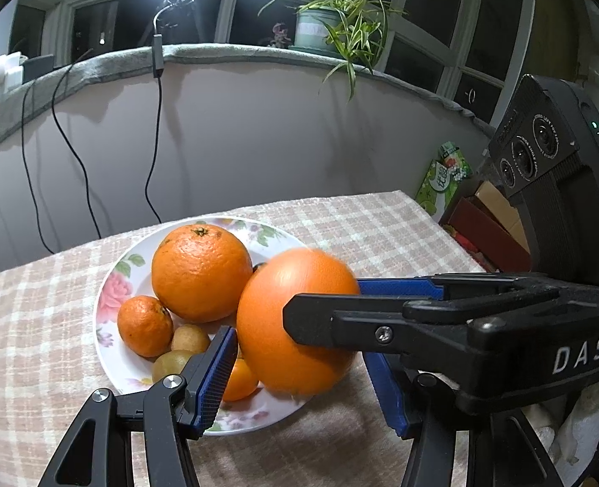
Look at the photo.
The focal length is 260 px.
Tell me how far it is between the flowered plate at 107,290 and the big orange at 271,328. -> Somewhere around 0.139 m.
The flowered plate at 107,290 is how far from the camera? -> Estimated at 0.151 m.
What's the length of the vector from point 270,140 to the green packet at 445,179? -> Best guess: 0.545 m.
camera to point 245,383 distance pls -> It's about 0.124 m away.
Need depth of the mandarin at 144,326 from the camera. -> Approximately 0.127 m.
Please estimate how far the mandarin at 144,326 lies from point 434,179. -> ~0.822 m
